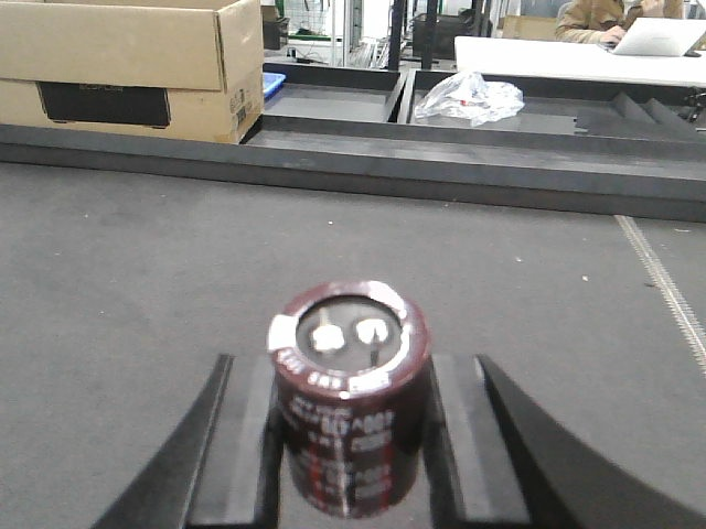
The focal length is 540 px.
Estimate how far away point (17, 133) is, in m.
0.987
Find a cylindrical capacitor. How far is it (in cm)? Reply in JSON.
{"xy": [349, 344], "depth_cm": 10.2}
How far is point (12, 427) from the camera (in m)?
0.532
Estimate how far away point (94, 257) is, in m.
0.793
